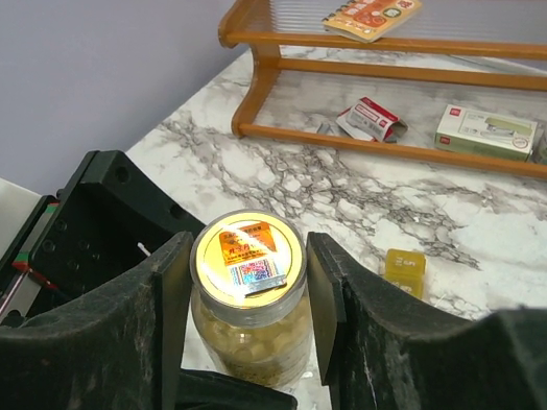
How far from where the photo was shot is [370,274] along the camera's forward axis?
102 millimetres

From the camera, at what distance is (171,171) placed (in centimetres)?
64.2

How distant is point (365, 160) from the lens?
58.0 centimetres

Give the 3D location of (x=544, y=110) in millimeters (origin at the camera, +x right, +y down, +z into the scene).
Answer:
(375, -132, 563)

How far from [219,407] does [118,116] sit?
0.62m

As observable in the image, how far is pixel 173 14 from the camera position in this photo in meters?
0.69

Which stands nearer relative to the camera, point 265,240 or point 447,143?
point 265,240

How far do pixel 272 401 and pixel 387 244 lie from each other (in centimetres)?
35.0

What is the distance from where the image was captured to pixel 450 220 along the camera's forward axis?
50.0 centimetres

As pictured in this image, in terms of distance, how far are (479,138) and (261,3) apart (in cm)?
35.8

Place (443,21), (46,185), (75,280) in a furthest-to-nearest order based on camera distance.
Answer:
(46,185), (443,21), (75,280)

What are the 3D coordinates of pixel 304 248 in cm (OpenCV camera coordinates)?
(1.0, 1.5, 14.0)

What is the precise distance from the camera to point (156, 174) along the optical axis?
64.6 cm

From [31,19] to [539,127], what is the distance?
680mm

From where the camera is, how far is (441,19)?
0.49m

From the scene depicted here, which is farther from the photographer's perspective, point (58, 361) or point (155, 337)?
point (155, 337)

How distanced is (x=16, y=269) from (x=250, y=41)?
46.4cm

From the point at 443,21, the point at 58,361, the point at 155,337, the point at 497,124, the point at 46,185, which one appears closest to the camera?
the point at 58,361

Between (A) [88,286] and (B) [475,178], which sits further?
(B) [475,178]

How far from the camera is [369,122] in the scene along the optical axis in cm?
57.1

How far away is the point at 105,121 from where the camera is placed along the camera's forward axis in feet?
2.23

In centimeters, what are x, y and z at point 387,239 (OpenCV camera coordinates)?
(13.9, 4.2, 50.2)

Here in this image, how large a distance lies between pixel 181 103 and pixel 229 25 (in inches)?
10.74
